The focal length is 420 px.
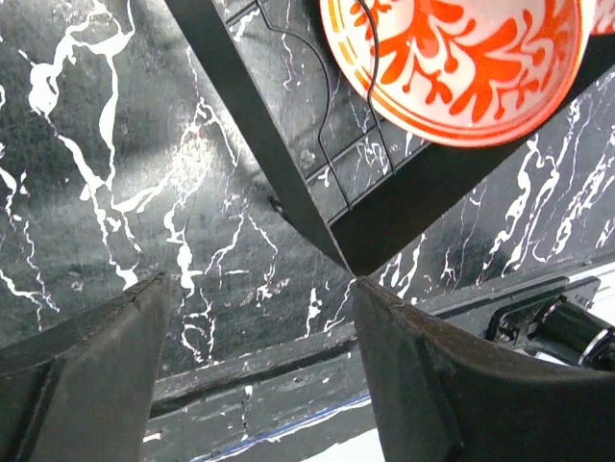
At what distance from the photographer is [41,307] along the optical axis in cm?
20.3

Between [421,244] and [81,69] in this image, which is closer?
[81,69]

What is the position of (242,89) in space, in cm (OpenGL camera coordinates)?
(-2.3, 5.1, -14.8)

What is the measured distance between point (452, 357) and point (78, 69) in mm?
180

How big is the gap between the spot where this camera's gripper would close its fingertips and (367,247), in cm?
8.8

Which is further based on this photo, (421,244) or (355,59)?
(421,244)

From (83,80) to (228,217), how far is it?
103 millimetres

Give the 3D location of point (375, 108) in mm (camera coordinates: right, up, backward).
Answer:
(36, 67, -232)

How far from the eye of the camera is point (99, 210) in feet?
0.652

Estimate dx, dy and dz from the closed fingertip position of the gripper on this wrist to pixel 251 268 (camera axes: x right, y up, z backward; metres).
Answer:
(-0.019, -0.005, -0.117)

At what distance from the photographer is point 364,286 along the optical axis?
0.438ft

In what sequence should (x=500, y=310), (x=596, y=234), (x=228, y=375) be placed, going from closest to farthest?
(x=228, y=375), (x=500, y=310), (x=596, y=234)

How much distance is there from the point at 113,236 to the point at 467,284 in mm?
333

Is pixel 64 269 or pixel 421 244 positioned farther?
pixel 421 244

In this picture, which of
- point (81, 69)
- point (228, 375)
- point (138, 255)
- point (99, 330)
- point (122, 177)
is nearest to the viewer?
point (99, 330)

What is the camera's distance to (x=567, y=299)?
52.7cm

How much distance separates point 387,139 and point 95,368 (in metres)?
0.239

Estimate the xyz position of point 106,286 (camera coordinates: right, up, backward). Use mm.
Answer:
(-110, -30, -217)

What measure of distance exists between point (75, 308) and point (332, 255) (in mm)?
141

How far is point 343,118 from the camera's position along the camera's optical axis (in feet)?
0.836

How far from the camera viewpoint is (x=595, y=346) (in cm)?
46.7

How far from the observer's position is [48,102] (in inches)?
6.62

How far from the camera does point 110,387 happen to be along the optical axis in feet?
0.287

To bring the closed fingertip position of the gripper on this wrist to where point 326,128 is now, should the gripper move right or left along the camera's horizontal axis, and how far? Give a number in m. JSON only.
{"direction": "right", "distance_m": 0.028}

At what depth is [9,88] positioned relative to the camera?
15.9cm

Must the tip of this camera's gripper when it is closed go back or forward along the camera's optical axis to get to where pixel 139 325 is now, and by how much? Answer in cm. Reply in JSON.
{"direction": "back", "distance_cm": 4.0}

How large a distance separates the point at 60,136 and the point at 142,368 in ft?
0.401
